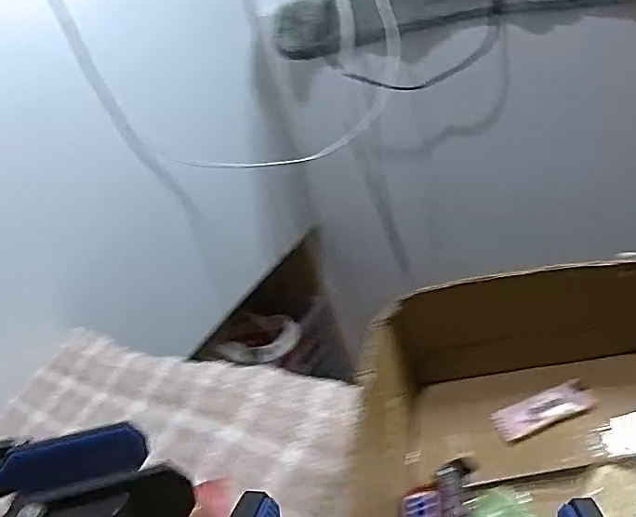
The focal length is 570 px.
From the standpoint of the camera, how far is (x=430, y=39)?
0.595 m

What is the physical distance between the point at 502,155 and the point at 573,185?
0.086m

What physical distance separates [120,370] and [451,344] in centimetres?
26.9

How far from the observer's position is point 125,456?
18.1 cm

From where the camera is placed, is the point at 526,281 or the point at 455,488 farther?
the point at 526,281

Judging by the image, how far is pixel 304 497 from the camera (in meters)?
0.281

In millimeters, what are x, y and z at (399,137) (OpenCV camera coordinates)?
(95, -150, 687)

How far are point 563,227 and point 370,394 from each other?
0.466m

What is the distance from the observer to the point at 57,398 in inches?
17.04

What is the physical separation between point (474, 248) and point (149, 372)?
0.449m

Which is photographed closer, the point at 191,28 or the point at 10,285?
the point at 10,285

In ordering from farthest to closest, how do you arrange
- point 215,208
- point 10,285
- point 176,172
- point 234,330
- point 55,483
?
point 234,330, point 215,208, point 176,172, point 10,285, point 55,483

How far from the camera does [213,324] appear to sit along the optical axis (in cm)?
69.1

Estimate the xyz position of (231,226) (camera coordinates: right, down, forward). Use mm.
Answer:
(-107, -41, 709)

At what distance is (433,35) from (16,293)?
1.616 ft

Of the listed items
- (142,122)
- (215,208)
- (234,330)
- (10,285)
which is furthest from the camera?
(234,330)

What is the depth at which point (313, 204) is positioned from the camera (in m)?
0.826

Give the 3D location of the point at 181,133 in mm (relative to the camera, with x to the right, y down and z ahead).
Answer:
(-157, -145, 633)

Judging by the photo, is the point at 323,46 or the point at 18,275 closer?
the point at 18,275

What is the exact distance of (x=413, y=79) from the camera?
0.633m

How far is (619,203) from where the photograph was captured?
564mm

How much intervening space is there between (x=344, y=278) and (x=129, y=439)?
0.702 meters

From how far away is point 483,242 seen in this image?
27.49 inches
